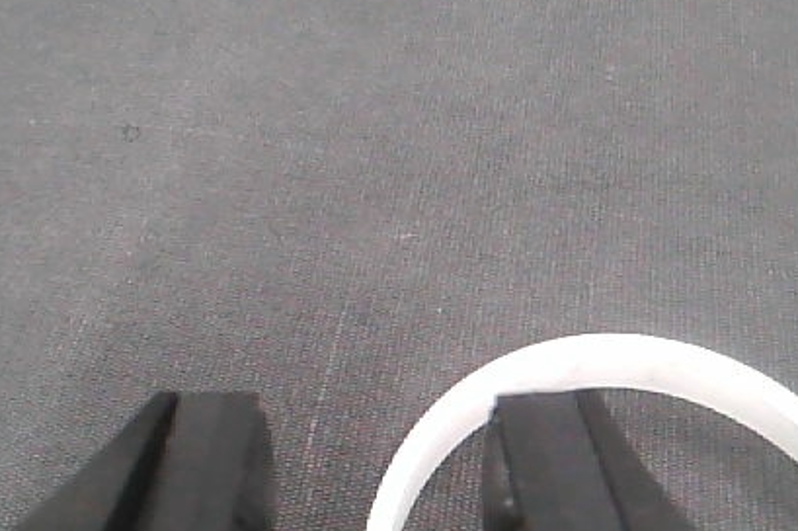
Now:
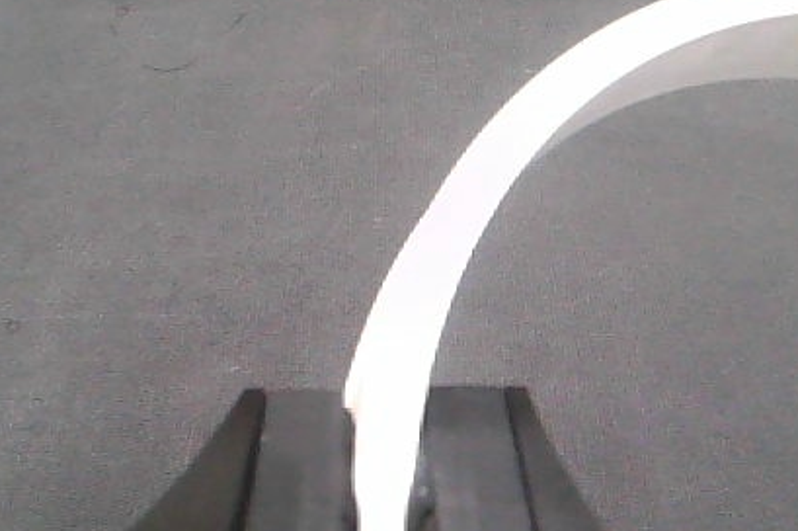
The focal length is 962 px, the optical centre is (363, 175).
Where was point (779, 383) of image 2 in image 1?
out of view
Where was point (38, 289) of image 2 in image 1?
[164, 92]
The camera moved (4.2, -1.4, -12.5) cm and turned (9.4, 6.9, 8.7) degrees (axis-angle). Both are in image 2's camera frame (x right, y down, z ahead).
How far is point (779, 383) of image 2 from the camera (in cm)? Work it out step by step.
In image 1: out of view, so can't triangulate
Depth by eye ≈ 42.6 cm
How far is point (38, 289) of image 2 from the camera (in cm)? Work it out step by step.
In image 1: (164, 92)
Lens distortion: small
Corrected for the turn = (164, 92) rotated by (-9.4, -6.9, -8.7) degrees = (41, 291)
Disparity in x = 41 - 38 = 3 px, too small to triangulate
Depth by eye ≈ 50.2 cm
